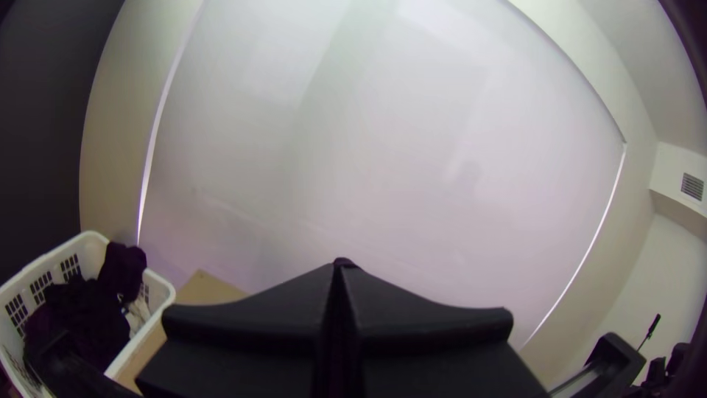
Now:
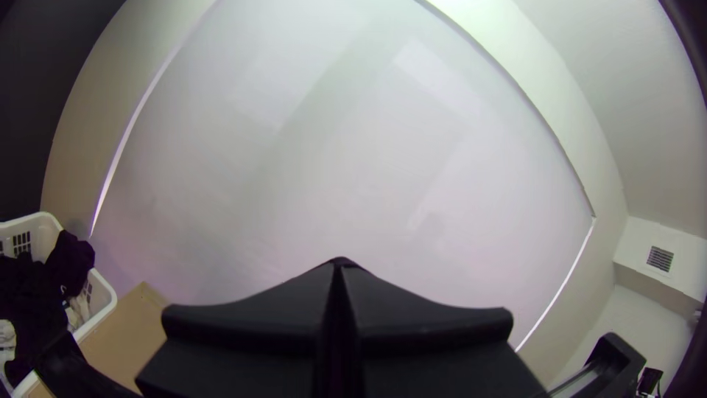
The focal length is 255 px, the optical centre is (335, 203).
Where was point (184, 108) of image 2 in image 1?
[205, 98]
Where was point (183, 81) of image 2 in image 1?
[197, 74]
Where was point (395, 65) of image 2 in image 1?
[400, 15]
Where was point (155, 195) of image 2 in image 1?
[194, 186]
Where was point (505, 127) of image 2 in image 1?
[521, 58]
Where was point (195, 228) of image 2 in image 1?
[240, 208]
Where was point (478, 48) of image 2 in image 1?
out of view
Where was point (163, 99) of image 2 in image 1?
[182, 96]
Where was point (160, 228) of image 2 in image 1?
[206, 215]
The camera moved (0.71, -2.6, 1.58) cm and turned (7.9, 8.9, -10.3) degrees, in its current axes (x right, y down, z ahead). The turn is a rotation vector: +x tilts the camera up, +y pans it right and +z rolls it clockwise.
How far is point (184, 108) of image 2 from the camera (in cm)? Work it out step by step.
In image 1: (205, 98)
Lens distortion: too large to triangulate
Estimated depth ≈ 64.1 cm
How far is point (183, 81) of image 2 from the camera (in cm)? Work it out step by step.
In image 1: (197, 74)
Lens distortion: too large to triangulate
Estimated depth ≈ 62.9 cm
